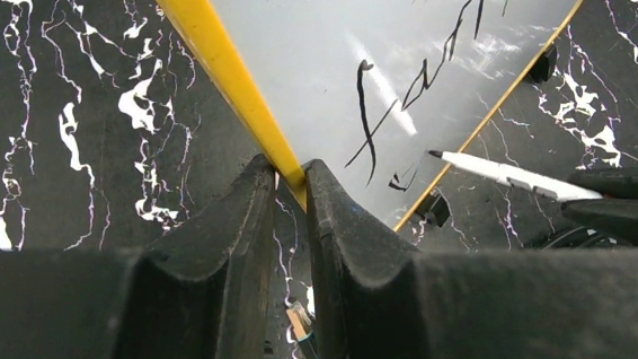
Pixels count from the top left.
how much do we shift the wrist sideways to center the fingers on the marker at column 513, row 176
Right 10.9 centimetres
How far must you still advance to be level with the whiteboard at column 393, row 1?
2.2 centimetres
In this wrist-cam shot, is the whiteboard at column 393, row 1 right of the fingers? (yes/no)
Yes
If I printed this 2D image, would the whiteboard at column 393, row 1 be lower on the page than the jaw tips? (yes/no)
No
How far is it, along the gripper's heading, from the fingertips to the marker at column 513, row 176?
4.5 centimetres
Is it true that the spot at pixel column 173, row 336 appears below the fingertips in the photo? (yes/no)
Yes
